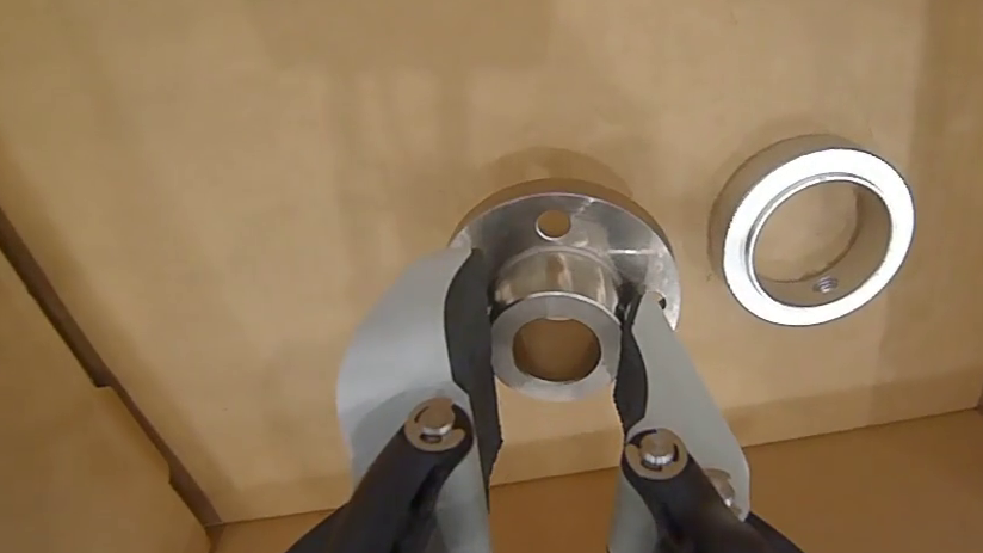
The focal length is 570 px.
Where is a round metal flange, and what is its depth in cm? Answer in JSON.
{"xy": [786, 170], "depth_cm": 13.7}
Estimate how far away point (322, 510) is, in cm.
20.9
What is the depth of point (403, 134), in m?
0.143
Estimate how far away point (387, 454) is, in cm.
8.5
